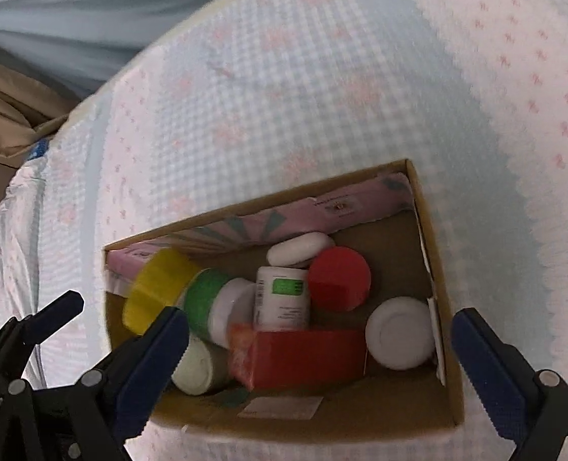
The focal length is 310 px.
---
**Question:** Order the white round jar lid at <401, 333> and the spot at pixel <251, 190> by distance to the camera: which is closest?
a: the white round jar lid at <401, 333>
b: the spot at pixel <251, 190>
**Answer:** a

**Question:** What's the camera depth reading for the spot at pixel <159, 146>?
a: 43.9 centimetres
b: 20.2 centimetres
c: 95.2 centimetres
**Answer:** a

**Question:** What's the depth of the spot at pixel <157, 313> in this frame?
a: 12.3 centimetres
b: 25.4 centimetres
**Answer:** b

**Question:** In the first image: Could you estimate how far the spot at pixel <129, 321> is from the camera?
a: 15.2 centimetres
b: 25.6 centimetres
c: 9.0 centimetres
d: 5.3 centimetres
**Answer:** b

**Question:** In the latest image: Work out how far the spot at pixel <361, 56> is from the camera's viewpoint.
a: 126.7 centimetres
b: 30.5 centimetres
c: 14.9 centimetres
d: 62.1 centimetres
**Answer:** b

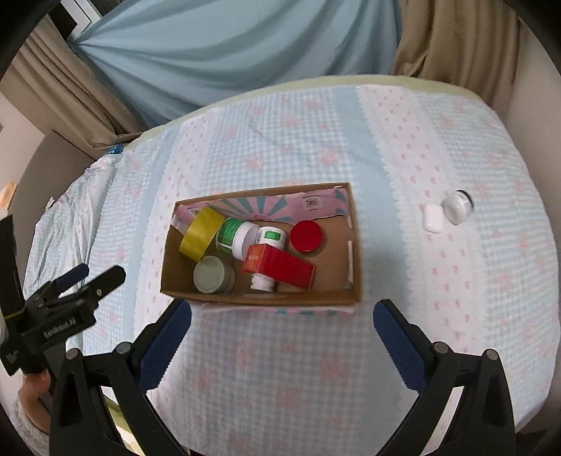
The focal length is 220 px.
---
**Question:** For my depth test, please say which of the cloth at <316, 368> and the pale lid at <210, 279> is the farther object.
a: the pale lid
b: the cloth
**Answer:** a

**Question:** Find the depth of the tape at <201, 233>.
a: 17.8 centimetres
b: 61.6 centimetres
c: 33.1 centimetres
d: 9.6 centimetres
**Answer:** c

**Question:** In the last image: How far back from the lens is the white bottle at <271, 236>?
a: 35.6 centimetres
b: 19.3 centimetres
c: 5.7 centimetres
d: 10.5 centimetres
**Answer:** a

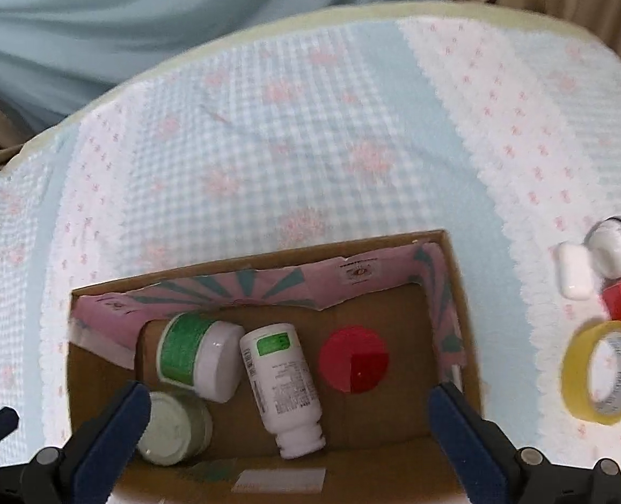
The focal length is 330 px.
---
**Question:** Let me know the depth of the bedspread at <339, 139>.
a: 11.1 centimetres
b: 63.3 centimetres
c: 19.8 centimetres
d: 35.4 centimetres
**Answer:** d

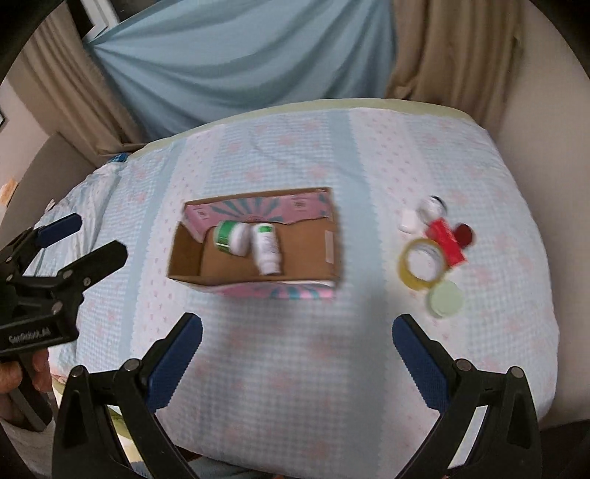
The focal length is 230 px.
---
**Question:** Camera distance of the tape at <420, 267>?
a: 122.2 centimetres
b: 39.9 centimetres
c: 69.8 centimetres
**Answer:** b

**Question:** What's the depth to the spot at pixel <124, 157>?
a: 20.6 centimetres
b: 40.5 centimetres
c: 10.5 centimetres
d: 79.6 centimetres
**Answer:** d

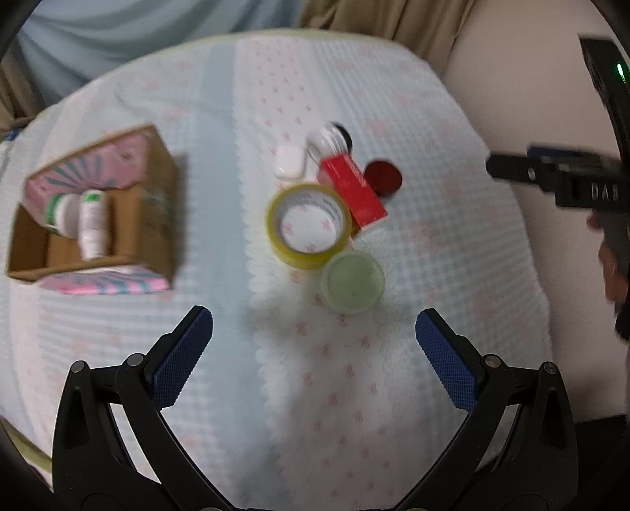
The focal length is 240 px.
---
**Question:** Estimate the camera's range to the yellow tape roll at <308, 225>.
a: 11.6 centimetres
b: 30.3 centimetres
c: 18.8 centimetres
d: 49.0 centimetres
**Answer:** b

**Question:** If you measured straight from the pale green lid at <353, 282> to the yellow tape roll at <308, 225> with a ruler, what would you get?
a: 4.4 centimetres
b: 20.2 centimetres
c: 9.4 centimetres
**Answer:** c

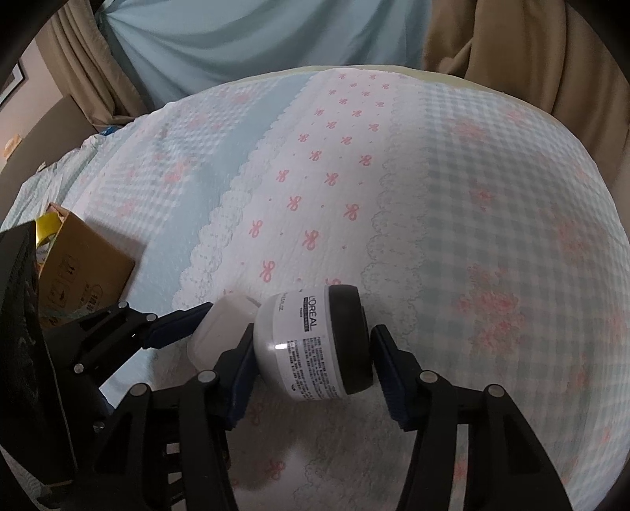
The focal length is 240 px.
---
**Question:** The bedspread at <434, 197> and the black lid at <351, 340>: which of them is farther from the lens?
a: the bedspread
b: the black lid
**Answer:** a

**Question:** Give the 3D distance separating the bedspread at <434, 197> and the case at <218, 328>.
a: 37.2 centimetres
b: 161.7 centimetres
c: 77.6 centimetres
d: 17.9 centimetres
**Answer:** d

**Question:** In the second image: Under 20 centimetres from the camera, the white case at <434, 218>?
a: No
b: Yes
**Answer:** a

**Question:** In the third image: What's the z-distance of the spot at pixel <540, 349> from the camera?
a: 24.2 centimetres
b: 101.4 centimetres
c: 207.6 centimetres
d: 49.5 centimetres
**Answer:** a

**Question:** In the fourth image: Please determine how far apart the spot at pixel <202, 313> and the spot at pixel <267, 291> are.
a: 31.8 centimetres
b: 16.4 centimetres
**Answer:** b

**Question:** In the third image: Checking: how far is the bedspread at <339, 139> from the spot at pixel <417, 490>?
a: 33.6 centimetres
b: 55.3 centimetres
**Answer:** a

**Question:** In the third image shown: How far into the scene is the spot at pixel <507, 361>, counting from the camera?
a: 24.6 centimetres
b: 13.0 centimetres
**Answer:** a

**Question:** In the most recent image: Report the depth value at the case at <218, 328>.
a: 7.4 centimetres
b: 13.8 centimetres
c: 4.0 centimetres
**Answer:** b

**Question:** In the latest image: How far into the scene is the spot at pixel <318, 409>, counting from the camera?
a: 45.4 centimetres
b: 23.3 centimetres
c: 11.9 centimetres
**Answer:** c

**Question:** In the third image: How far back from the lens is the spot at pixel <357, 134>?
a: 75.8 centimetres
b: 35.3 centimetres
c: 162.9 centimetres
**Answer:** b

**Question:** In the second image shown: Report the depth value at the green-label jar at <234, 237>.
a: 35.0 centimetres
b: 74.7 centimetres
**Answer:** a

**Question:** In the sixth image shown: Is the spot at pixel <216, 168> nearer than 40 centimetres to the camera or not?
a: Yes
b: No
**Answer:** a

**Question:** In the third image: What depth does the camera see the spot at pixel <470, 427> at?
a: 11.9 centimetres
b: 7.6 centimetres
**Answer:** b

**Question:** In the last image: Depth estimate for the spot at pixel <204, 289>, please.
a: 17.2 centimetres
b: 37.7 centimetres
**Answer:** a

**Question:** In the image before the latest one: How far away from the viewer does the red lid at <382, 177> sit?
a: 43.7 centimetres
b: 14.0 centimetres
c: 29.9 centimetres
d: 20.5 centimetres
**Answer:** c

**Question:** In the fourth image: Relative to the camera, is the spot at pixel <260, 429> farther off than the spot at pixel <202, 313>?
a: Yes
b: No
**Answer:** b

